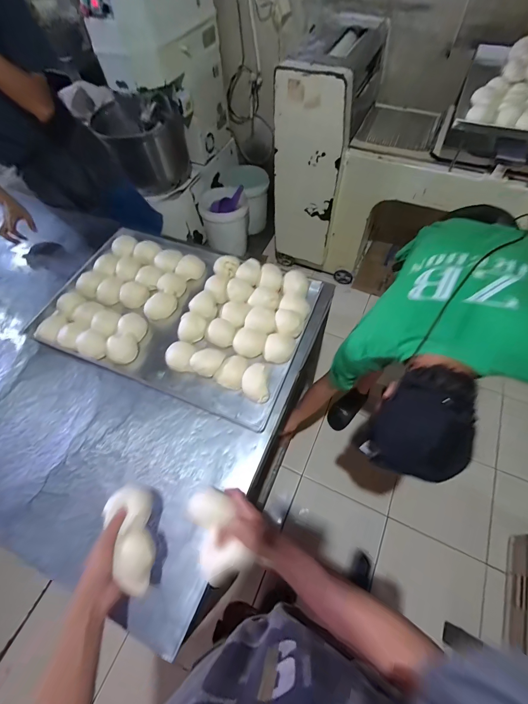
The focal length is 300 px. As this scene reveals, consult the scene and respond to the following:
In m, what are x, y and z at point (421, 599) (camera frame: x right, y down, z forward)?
(0.622, 0.978, 1.186)

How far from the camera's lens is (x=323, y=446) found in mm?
1531

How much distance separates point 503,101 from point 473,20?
2.294ft

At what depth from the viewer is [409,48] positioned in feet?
5.076

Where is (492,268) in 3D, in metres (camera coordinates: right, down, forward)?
(0.455, -0.166, 0.599)

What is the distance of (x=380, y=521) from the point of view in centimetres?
135.1

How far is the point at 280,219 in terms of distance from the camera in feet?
5.756

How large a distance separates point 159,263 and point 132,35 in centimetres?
132.9

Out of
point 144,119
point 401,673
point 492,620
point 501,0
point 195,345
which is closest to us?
point 401,673

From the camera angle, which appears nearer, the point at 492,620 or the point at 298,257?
the point at 492,620

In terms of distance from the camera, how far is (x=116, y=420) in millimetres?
733

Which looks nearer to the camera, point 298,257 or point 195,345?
point 195,345

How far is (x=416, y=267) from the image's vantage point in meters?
0.678

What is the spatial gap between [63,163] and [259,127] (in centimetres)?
150.2

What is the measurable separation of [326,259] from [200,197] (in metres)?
0.967

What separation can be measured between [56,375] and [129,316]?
258 mm

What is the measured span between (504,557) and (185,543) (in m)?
1.417

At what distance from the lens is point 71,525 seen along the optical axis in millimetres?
644

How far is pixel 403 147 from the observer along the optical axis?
4.665 feet

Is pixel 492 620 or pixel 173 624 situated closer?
pixel 173 624

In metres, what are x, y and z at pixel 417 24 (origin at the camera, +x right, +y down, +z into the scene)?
(0.753, -1.607, 1.475)

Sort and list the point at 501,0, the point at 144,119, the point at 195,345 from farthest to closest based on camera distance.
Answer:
the point at 144,119
the point at 501,0
the point at 195,345

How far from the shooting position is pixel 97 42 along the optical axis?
144.9 centimetres
